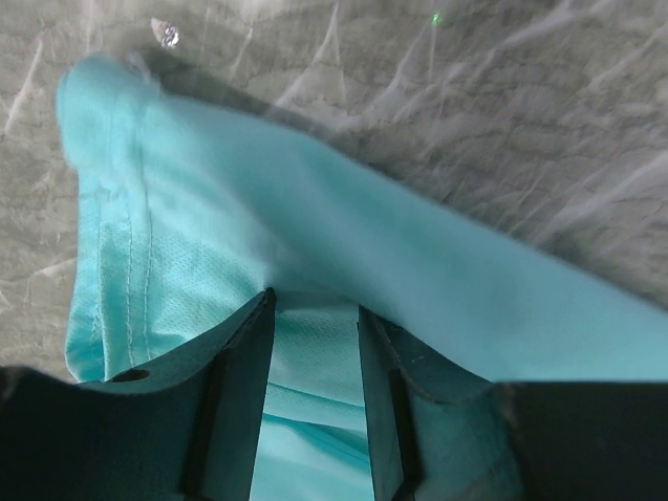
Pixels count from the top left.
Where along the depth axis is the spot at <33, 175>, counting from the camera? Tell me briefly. Looks like 12.9 centimetres.
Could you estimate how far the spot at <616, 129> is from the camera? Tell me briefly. Close to 11.0 centimetres.
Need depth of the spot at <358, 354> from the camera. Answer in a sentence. I'd say 15.9 centimetres.
